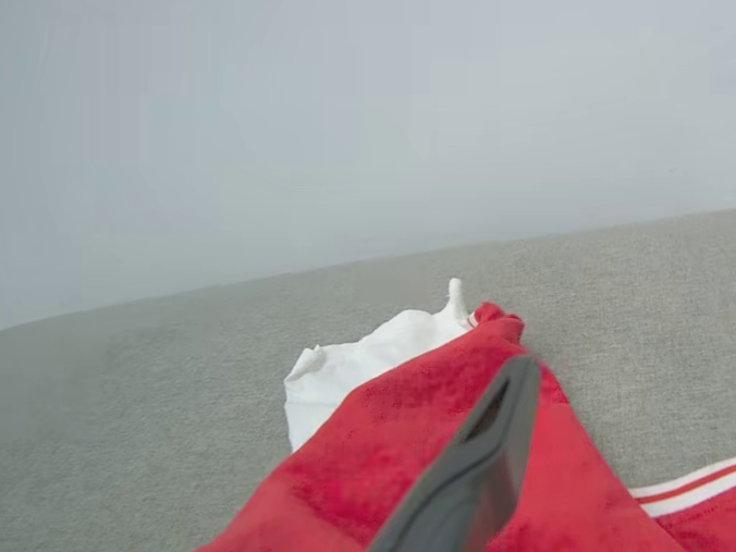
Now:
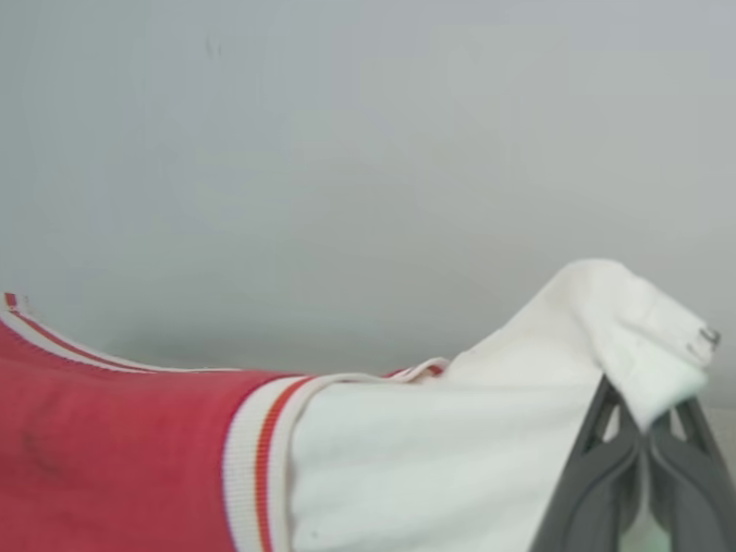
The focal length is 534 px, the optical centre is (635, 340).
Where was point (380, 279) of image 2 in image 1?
[344, 191]
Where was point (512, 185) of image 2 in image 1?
[451, 60]
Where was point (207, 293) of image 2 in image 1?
[180, 249]
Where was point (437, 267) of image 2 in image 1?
[395, 165]
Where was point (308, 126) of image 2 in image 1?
[258, 39]
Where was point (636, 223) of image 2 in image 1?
[569, 76]
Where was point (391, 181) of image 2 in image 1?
[340, 80]
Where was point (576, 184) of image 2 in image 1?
[508, 46]
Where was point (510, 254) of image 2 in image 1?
[460, 135]
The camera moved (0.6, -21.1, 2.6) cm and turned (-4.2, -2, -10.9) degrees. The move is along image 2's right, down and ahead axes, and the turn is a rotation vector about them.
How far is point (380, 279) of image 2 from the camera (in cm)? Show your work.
Same point in image 1: (344, 191)
Lens distortion: small
Corrected for the turn = (344, 191) rotated by (4.2, 2, 10.9) degrees = (397, 99)
Parallax in y = 99 - 279 = -180 px
Pixels from centre = 99 - 340 = -241 px
Depth = (focal length * move down - pixels from centre * move ahead) / parallax = (534 * (-21.1) - (-241) * 2.6) / (-180) = (-11267.4 - (-626.6)) / (-180) = -10640.8 / (-180) = 59.1 cm
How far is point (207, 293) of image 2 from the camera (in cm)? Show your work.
Same point in image 1: (180, 249)
Lens distortion: too large to triangulate
Estimated depth ≈ 63.9 cm
